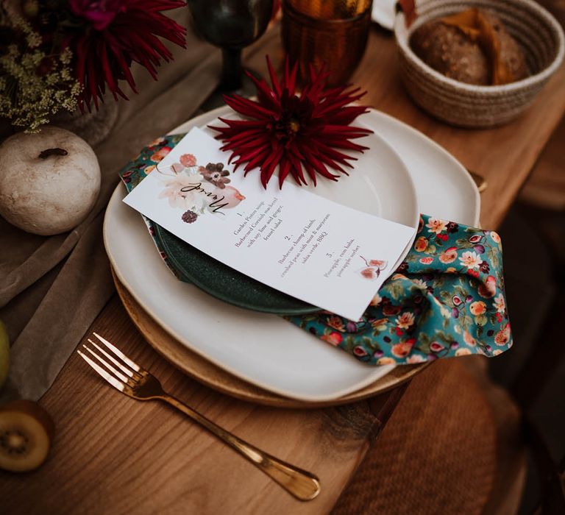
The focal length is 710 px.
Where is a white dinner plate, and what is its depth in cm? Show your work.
Location: (272, 334)
Endpoints: (169, 331), (478, 199)
Apparent size = sqrt((478 - 169)^2 + (331 - 199)^2) = 336 px
True size ≈ 24.6 cm
Distance from the camera = focal length * true size / apparent size = 710 * 24.6 / 336 = 52.0 cm
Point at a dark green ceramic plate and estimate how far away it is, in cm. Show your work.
Location: (225, 279)
Endpoints: (156, 240), (318, 310)
Apparent size = sqrt((318 - 156)^2 + (310 - 240)^2) = 176 px
True size ≈ 12.7 cm
Distance from the camera = focal length * true size / apparent size = 710 * 12.7 / 176 = 51.2 cm
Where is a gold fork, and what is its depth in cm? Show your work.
Location: (154, 390)
Endpoints: (83, 346), (317, 494)
Apparent size = sqrt((317 - 83)^2 + (494 - 346)^2) = 277 px
True size ≈ 20.0 cm
Distance from the camera = focal length * true size / apparent size = 710 * 20.0 / 277 = 51.3 cm
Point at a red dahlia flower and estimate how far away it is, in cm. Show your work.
Location: (294, 128)
Endpoints: (216, 137), (371, 131)
Apparent size = sqrt((371 - 216)^2 + (137 - 131)^2) = 155 px
True size ≈ 12.9 cm
Distance from the camera = focal length * true size / apparent size = 710 * 12.9 / 155 = 59.1 cm
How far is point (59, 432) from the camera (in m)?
0.500
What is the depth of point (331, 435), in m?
0.502
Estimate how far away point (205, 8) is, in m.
0.627
